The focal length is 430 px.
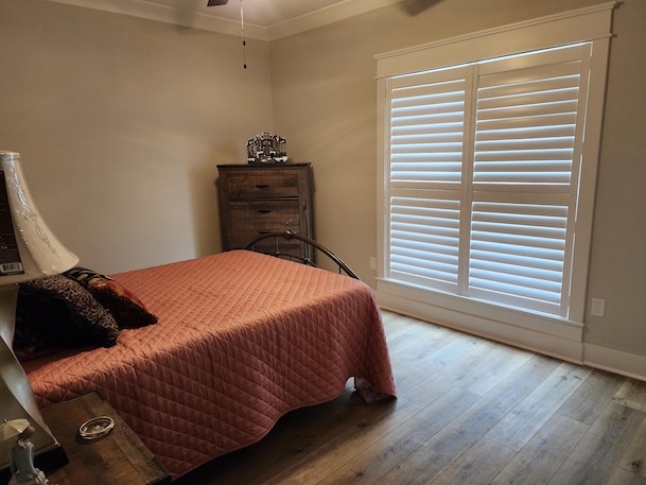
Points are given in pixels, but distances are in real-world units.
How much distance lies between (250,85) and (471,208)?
8.44 feet

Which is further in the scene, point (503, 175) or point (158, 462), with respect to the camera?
point (503, 175)

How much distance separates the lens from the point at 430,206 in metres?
3.37

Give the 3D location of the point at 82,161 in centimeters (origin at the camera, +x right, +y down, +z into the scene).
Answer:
(-189, -63, 334)

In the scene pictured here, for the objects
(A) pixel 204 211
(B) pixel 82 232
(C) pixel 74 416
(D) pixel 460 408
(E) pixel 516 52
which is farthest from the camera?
(A) pixel 204 211

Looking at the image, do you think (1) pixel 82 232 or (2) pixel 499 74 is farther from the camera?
(1) pixel 82 232

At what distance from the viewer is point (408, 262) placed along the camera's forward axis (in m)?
3.60

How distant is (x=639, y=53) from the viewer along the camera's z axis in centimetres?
231

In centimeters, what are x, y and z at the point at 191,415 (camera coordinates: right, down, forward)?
(-52, 68, 168)

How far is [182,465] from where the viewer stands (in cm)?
168

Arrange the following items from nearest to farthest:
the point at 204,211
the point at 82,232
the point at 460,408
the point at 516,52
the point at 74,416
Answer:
1. the point at 74,416
2. the point at 460,408
3. the point at 516,52
4. the point at 82,232
5. the point at 204,211

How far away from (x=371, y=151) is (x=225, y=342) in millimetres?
2434

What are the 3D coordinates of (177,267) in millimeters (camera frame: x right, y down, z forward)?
(-945, 166, 2766)

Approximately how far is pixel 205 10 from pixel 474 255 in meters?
3.08

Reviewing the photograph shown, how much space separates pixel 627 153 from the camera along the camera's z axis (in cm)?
241

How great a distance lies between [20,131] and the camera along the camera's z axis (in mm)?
3053

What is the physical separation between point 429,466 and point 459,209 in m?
1.88

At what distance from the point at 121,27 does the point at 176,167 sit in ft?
3.85

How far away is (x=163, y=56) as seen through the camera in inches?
145

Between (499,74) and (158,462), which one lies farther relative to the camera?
(499,74)

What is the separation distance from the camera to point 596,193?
8.33 feet

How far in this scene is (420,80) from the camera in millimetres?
3248

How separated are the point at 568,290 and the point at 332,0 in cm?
290
